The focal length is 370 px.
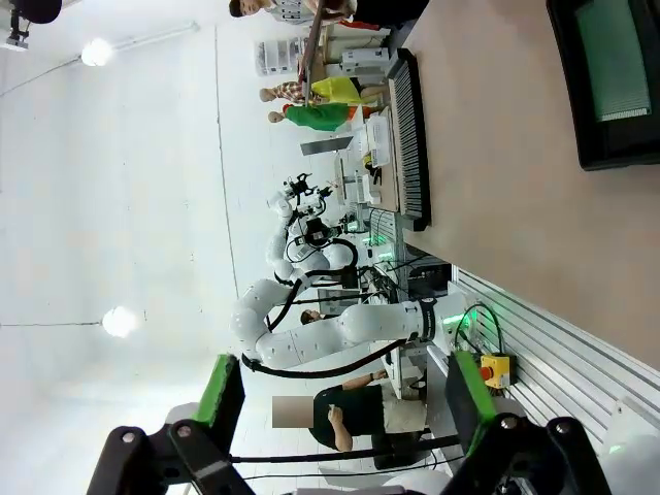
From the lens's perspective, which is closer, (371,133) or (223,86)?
(371,133)

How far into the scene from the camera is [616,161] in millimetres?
247

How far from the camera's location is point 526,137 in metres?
0.440

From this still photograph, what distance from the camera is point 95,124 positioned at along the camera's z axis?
465.4 cm

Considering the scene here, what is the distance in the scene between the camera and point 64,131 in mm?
4526

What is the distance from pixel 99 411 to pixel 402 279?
4.329 metres

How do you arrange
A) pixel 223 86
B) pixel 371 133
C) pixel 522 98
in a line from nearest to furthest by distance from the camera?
pixel 522 98
pixel 371 133
pixel 223 86

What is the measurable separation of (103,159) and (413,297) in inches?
198.61

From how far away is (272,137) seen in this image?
207.55 inches

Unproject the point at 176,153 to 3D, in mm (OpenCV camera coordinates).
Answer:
(-2289, -1516, 5017)

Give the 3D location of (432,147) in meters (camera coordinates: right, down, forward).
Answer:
(0.240, -0.257, 0.838)

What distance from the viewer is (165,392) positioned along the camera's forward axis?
453.5 centimetres

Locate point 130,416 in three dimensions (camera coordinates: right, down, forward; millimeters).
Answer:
(-2547, 2028, 3909)

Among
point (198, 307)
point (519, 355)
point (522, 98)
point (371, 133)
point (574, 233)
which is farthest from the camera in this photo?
point (198, 307)

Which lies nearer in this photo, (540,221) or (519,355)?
(540,221)

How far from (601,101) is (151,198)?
18.648 ft

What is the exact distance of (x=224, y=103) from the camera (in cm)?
501.1

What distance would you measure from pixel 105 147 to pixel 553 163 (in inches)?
233.79

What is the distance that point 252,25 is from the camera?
4800 millimetres

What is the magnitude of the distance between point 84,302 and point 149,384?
178.9cm

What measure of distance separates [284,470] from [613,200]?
3.378m

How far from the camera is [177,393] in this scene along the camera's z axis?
4.512 metres

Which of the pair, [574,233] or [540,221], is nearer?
[574,233]
